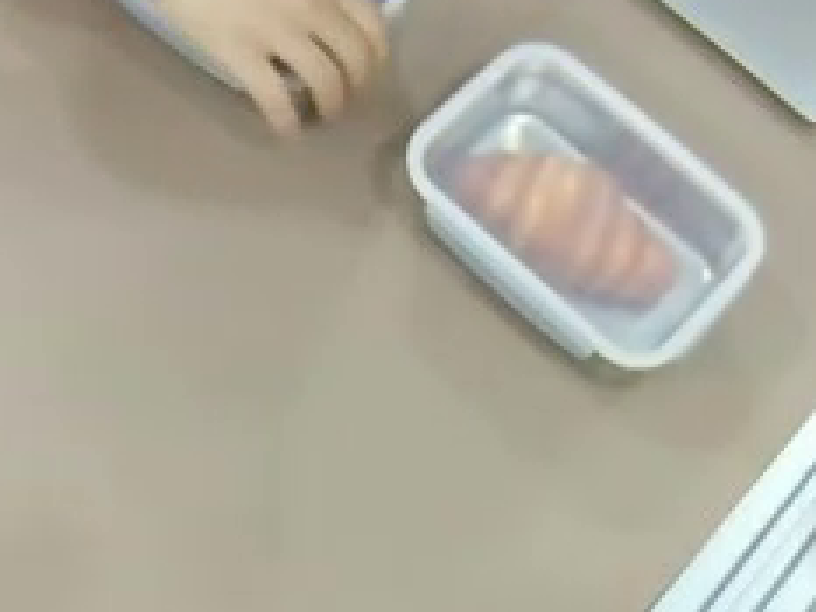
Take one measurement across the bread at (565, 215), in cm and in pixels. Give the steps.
Actual size ≈ 13.0 cm
Edge pixels: (495, 155), (659, 297)
Apparent size = √((659 − 495)² + (297 − 155)²) = 217 px
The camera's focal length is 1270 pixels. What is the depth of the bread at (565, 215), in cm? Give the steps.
Distance from the camera = focal length × actual size / apparent size = 1270 × 13.0 / 217 = 76.1 cm
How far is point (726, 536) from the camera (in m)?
0.825
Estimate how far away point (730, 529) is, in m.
0.827
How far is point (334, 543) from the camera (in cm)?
69.4
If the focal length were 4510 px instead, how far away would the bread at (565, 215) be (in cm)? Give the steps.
Distance from the camera = focal length × actual size / apparent size = 4510 × 13.0 / 217 = 270.2 cm
